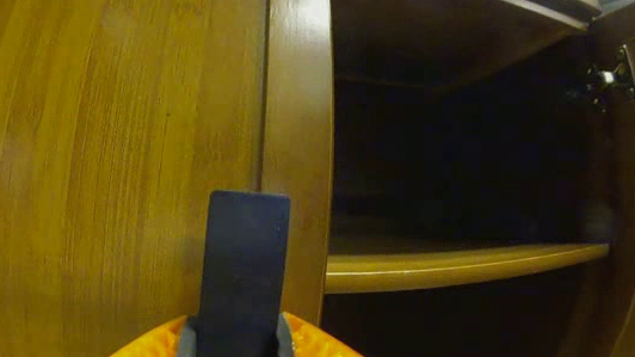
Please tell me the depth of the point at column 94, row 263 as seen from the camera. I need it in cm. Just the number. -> 15.3
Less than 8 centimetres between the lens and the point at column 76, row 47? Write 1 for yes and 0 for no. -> 0
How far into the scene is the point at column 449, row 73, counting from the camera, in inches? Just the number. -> 19.2
